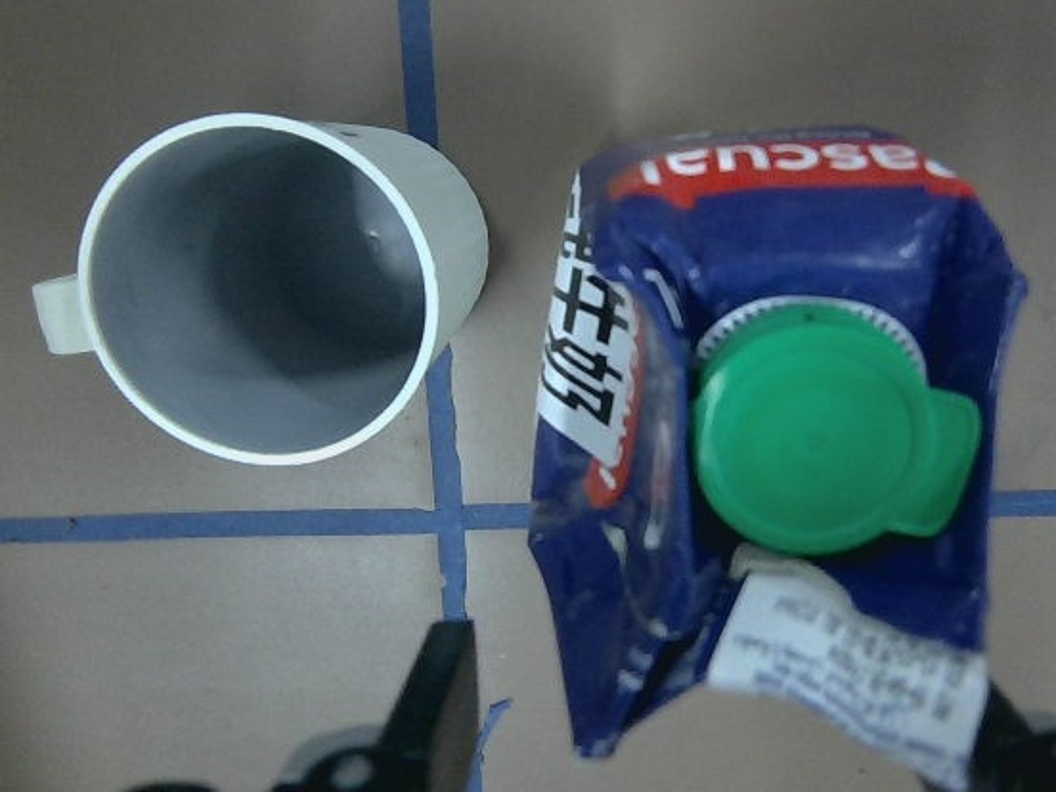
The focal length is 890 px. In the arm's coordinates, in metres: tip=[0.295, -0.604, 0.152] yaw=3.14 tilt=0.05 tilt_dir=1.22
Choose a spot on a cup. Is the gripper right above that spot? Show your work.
Cup: pixel (278, 270)
Spot straight below the gripper: (658, 428)
Offset right in the picture: about -0.126 m
Offset up in the picture: about 0.060 m
Picture right, in the arm's axes = (cos(yaw), sin(yaw)) = (cos(3.14), sin(3.14)) = (-1.000, 0.002)
Picture up, in the arm's axes = (-sin(yaw), cos(yaw)) = (-0.002, -1.000)
Move = offset right * picture right + offset up * picture up = -0.126 * (-1.000, 0.002) + 0.060 * (-0.002, -1.000) = (0.126, -0.060) m
Target = tip + move = (0.295, -0.604) + (0.126, -0.060) = (0.421, -0.664) m
Distance to move = sqrt(0.126^2 + (-0.060)^2) = 0.140 m
Lined up (within 0.02 m)? 0.140 >= 0.02, so no
